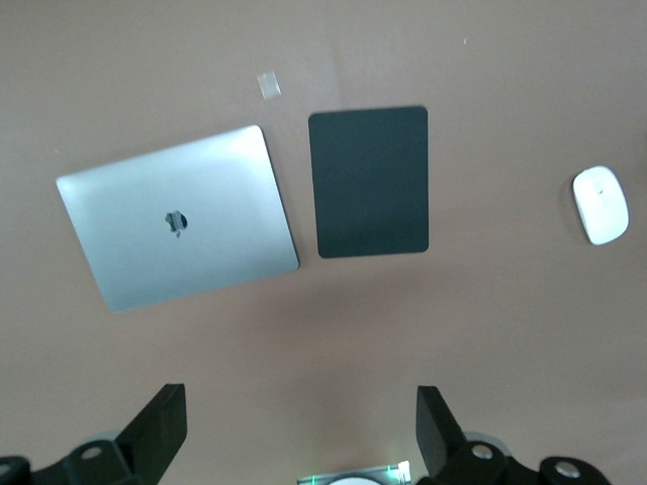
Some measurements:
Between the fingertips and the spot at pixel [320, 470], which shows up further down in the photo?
the spot at pixel [320, 470]
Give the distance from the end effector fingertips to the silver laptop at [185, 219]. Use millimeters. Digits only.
449
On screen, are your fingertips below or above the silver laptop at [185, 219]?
below
